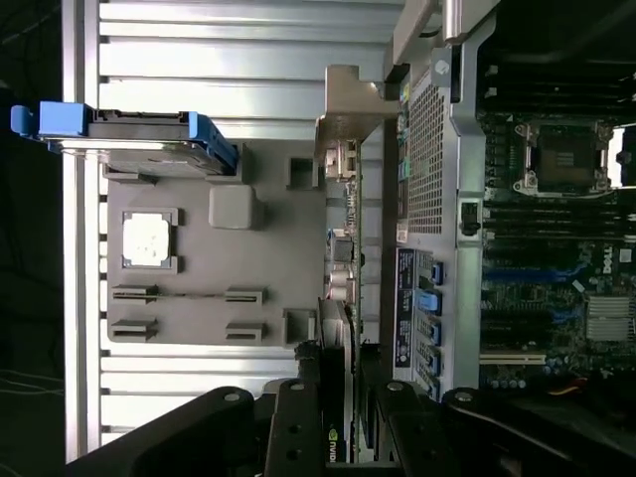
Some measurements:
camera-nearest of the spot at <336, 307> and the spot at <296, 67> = spot at <336, 307>
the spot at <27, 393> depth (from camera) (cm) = 123.3
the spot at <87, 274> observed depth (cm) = 39.7
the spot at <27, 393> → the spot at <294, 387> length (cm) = 151.4
